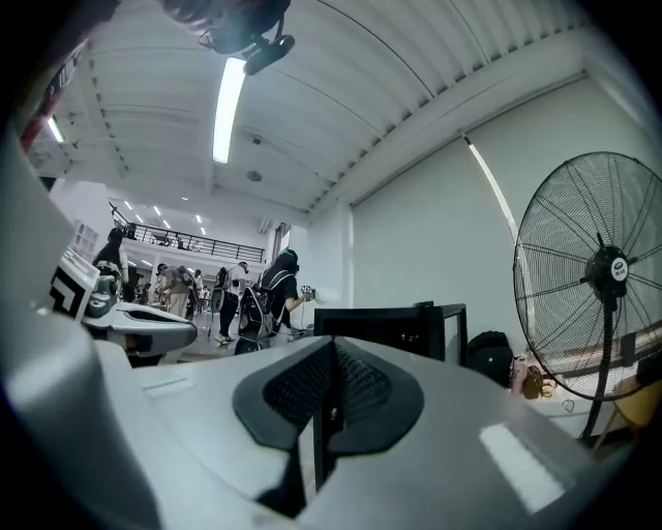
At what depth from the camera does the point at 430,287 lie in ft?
3.97

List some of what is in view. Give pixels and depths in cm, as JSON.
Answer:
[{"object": "fridge", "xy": [385, 329], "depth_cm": 47.7}]

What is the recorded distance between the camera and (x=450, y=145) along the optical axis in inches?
44.80

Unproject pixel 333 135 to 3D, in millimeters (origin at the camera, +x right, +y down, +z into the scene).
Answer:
(-1, -1429, 1510)

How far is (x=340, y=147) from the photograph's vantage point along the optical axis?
5.517 feet

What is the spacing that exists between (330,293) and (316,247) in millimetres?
929

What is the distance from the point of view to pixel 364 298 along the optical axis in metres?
1.81

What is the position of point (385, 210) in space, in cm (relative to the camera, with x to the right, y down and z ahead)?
(62.1, -58.8, 177.6)

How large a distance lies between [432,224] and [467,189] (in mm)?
433

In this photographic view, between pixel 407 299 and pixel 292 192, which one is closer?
pixel 407 299

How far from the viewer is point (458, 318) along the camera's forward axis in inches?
20.61

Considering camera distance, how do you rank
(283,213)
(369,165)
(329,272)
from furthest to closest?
(283,213), (329,272), (369,165)

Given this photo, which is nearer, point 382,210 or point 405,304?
point 405,304

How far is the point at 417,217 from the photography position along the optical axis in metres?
1.42

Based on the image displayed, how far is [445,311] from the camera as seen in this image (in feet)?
1.22

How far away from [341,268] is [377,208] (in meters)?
0.89

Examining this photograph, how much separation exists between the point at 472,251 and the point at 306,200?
254.5 centimetres

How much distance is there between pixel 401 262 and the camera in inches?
58.75
